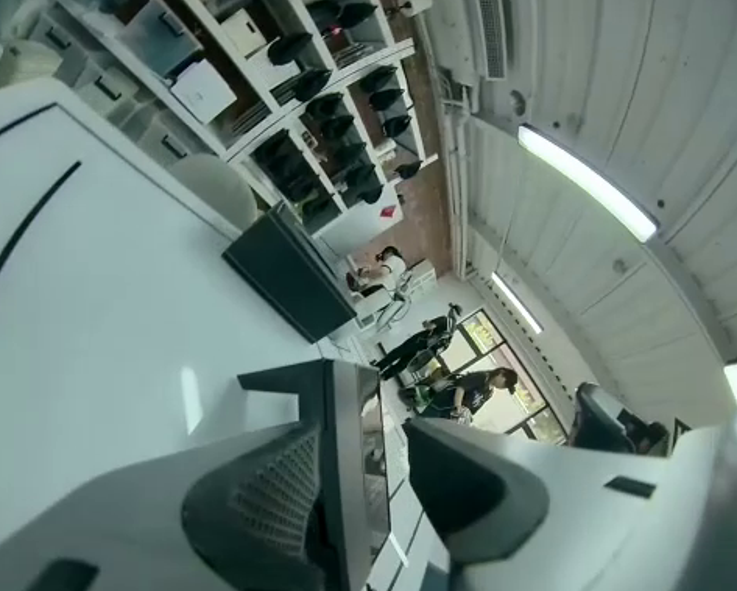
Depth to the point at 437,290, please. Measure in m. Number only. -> 5.22
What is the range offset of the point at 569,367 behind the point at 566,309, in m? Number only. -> 0.46
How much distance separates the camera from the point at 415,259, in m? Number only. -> 4.61
